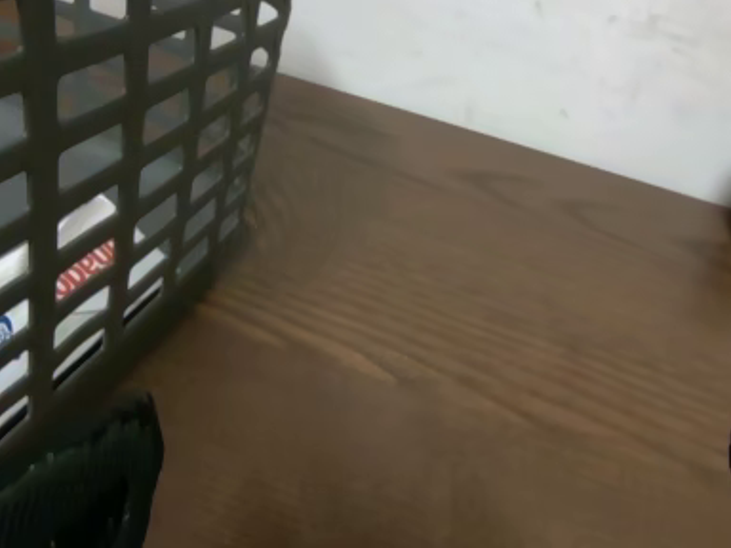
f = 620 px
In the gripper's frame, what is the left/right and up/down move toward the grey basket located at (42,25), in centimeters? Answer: left by 9.3 and up by 4.7
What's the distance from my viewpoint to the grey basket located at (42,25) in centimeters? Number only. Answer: 14.3
